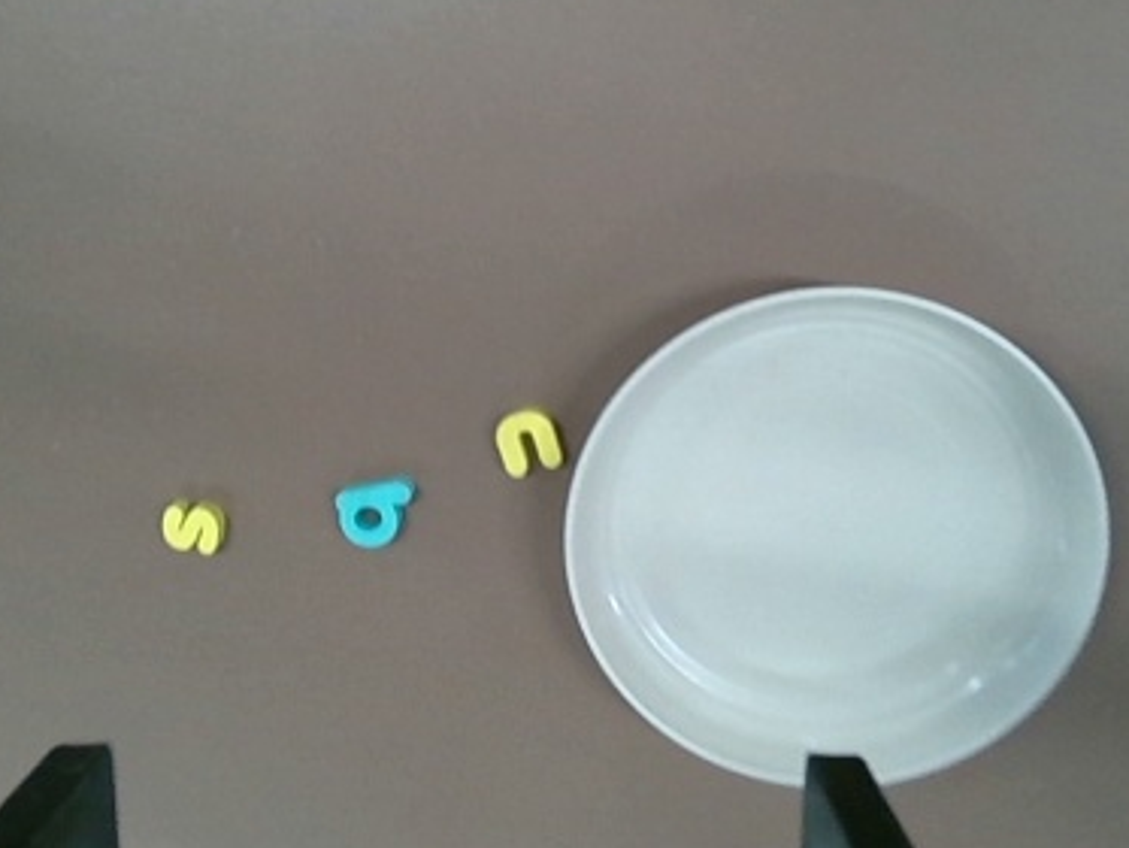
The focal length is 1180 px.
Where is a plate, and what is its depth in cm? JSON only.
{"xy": [836, 513], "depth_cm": 45.4}
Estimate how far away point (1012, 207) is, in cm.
42.4
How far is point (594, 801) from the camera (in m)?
0.501
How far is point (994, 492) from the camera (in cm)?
44.3
